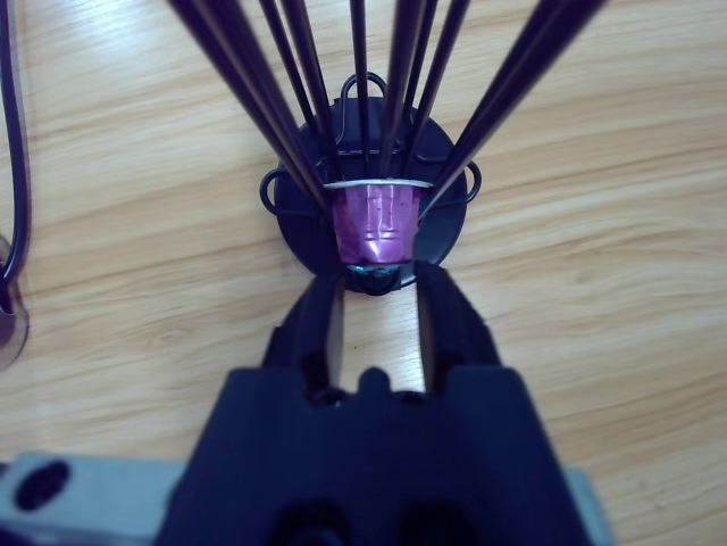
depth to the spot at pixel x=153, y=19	19.4cm
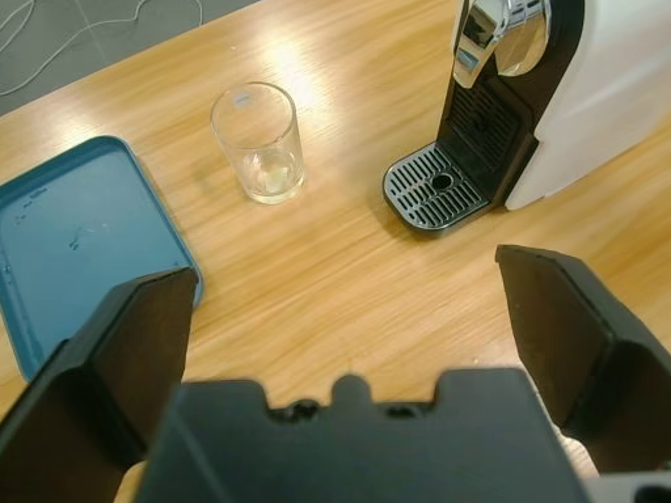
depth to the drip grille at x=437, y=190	36.4cm
